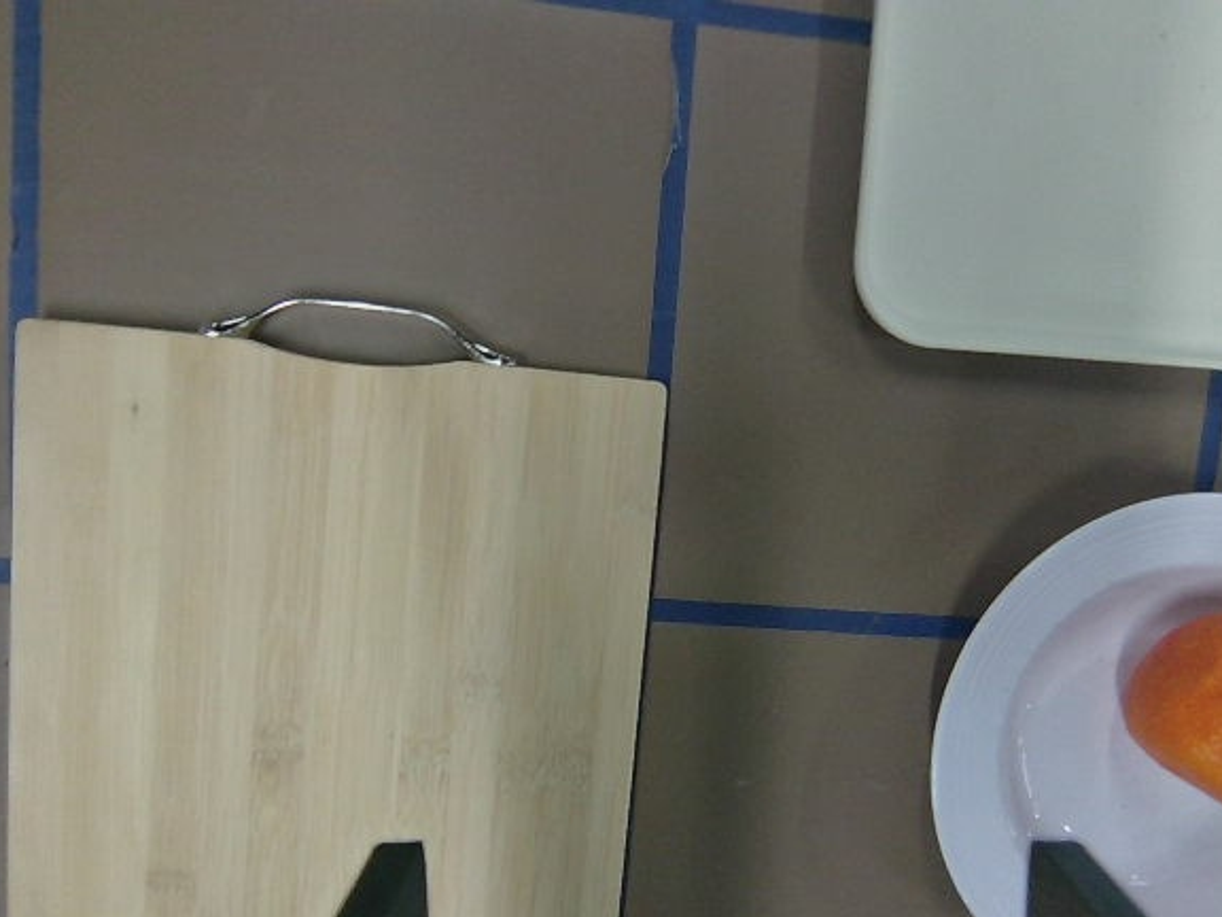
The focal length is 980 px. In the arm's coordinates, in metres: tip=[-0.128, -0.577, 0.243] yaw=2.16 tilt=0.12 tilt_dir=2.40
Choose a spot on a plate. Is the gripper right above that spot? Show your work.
Plate: pixel (1040, 758)
Going straight down, the gripper lands at: (611, 608)
Gap right in the image ~ 0.184 m
Gap up in the image ~ -0.075 m
Image right, in the arm's axes = (cos(yaw), sin(yaw)) = (cos(2.16), sin(2.16)) = (-0.556, 0.831)
Image up, in the arm's axes = (-sin(yaw), cos(yaw)) = (-0.831, -0.556)
Move = gap right * image right + gap up * image up = 0.184 * (-0.556, 0.831) + (-0.075) * (-0.831, -0.556) = (-0.040, 0.195) m
Goal = tip + move = (-0.128, -0.577) + (-0.040, 0.195) = (-0.168, -0.382) m
Distance to move = sqrt((-0.040)**2 + 0.195**2) = 0.199 m
Lined up (within 0.02 m)? 0.199 >= 0.02, so no
